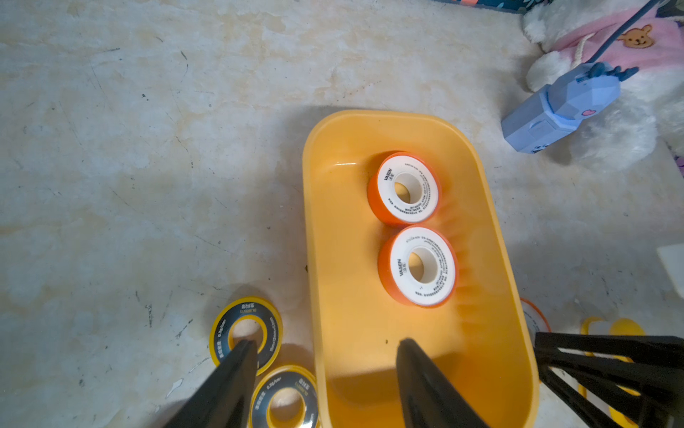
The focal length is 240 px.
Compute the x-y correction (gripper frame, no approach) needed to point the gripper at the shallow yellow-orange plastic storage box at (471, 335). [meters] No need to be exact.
It's 0.12 meters right and 0.10 meters down.
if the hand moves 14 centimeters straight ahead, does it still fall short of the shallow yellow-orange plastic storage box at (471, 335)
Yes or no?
No.
